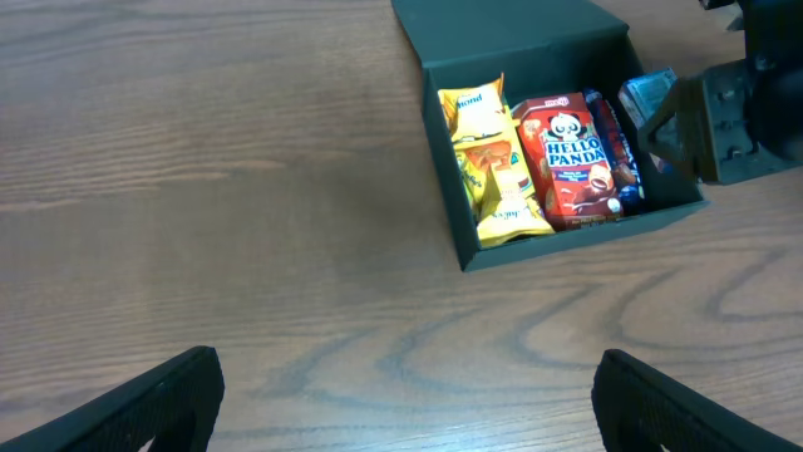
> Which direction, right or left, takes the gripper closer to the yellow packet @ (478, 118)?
Right
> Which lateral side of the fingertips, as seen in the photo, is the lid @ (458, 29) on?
Right
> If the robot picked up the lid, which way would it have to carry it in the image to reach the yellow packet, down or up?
Down
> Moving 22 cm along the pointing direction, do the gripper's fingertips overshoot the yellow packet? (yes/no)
No
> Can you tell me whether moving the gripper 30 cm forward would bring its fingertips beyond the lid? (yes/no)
No
